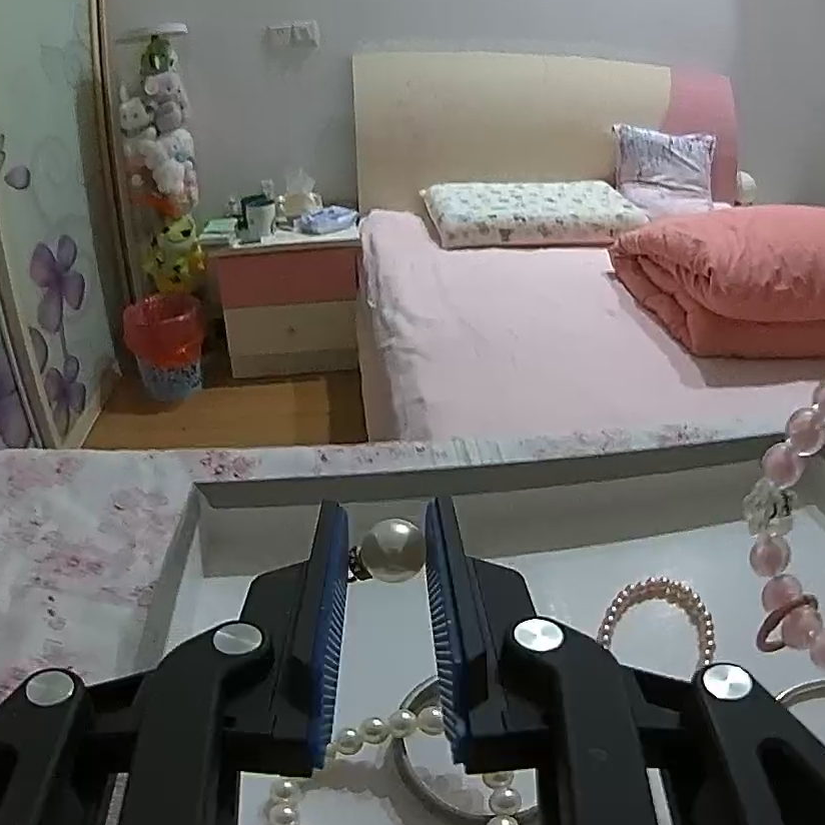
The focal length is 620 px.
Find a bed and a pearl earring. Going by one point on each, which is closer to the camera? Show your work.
Bed: pixel (540, 335), depth ≈ 120.0 cm
Pearl earring: pixel (390, 550), depth ≈ 12.1 cm
Compare the depths: 12.1 < 120.0
Answer: pearl earring
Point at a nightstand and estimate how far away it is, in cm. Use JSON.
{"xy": [282, 305], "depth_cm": 190.4}
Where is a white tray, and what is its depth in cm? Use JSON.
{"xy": [187, 566], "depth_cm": 23.1}
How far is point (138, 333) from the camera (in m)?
1.797
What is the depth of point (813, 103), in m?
2.046
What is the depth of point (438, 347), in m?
1.173
